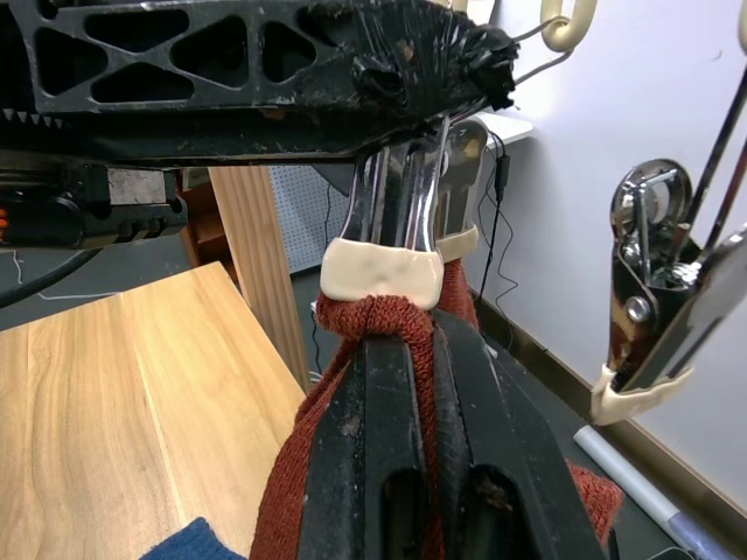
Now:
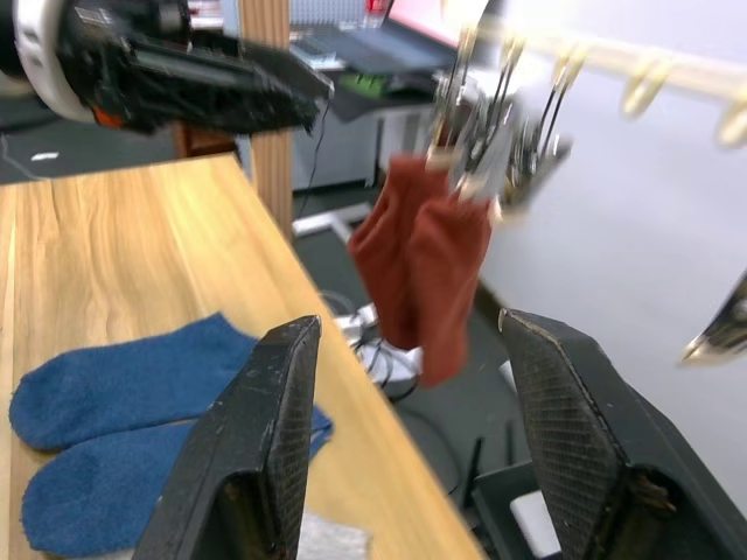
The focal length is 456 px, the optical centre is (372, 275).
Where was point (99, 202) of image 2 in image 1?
[53, 354]
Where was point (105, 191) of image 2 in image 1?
[62, 337]
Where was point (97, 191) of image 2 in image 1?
[52, 339]
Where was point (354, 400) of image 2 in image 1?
out of view
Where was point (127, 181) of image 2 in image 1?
[91, 318]
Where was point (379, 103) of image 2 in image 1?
hidden
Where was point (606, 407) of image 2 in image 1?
on the gripper
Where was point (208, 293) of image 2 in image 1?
[187, 478]
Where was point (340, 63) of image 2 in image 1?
hidden
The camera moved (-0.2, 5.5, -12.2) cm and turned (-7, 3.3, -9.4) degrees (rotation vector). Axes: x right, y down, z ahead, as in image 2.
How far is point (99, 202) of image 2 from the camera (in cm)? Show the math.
Match in image 1: (53, 354)
Lens distortion: small
With the camera's turn undone = (53, 354) rotated by (7, -3.3, 9.4) degrees = (10, 243)
Parallax in x = 10 - 99 = -89 px
Pixels from centre = 10 - 372 = -362 px
Depth = (focal length × move right - pixels from centre × move ahead) / parallax = (456 × (-0.2) - (-362) × (-12.2)) / (-89) = (-91.2 - 4416.4) / (-89) = -4507.6 / (-89) = 50.6 cm
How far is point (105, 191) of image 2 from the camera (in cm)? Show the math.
Match in image 1: (62, 337)
Lens distortion: small
With the camera's turn undone = (62, 337) rotated by (7, -3.3, 9.4) degrees = (21, 227)
Parallax in x = 21 - 105 = -84 px
Pixels from centre = 21 - 372 = -351 px
Depth = (focal length × move right - pixels from centre × move ahead) / parallax = (456 × (-0.2) - (-351) × (-12.2)) / (-84) = (-91.2 - 4282.2) / (-84) = -4373.4 / (-84) = 52.1 cm
